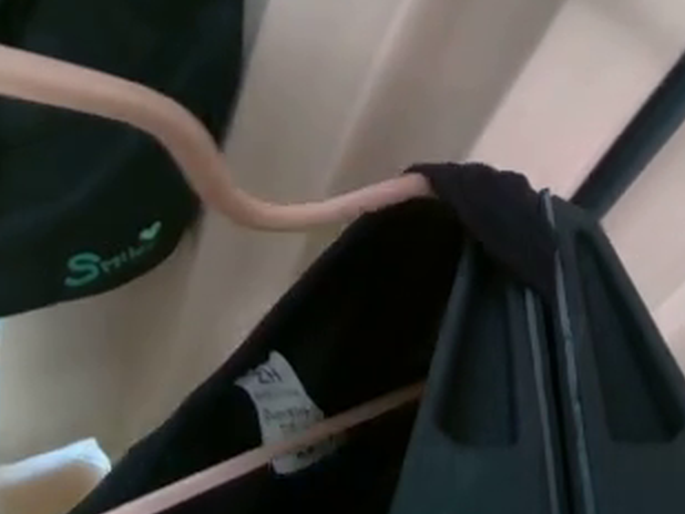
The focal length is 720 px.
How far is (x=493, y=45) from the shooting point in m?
0.55

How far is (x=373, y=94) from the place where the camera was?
620 millimetres

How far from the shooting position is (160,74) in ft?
1.71

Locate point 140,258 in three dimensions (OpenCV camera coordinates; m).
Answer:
(-0.183, 0.001, 0.715)

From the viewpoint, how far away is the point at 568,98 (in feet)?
1.79

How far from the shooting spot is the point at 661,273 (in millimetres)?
632

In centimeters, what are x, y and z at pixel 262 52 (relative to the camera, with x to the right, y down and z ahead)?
(-6.8, -18.3, 66.3)

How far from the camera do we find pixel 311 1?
1.980ft

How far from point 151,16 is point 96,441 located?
87.3 centimetres

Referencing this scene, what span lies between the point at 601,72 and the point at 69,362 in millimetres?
851

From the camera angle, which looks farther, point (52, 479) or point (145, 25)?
point (52, 479)

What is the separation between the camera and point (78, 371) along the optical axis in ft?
3.58

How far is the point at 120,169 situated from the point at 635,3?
1.313 ft

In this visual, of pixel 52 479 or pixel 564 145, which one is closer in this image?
pixel 564 145

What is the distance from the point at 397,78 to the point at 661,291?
315mm

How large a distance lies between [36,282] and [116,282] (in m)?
0.09

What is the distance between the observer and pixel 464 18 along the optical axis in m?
0.55

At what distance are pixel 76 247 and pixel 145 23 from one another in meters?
0.23

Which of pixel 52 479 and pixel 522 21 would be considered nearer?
pixel 522 21

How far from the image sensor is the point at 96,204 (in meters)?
0.60

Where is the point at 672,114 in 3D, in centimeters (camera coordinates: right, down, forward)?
(14.3, -6.2, 28.9)
